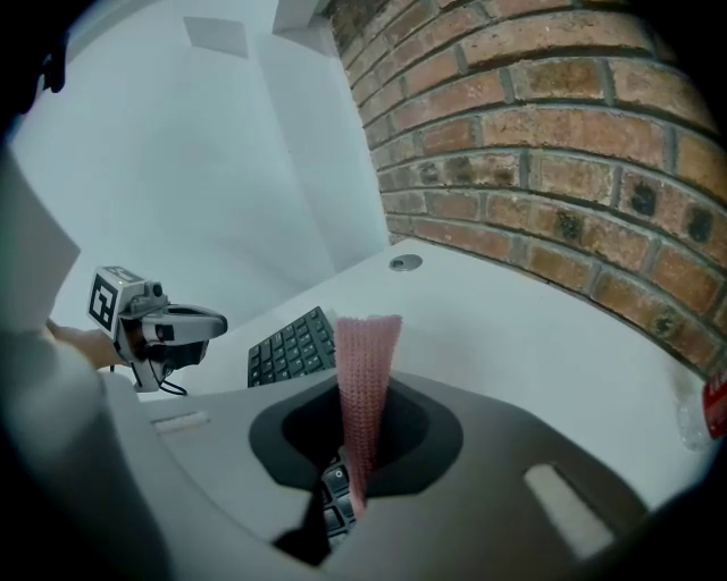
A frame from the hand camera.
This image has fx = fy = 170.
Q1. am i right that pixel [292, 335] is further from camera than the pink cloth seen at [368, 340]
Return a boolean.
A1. true

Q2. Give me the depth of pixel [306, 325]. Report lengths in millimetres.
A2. Depth: 223 mm.

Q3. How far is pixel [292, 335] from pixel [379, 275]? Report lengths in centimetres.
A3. I'd say 19.0 cm.

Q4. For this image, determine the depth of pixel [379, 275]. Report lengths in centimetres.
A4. 32.7 cm from the camera.

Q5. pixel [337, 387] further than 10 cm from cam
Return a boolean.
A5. false

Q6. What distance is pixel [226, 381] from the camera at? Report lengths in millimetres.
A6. Depth: 202 mm.

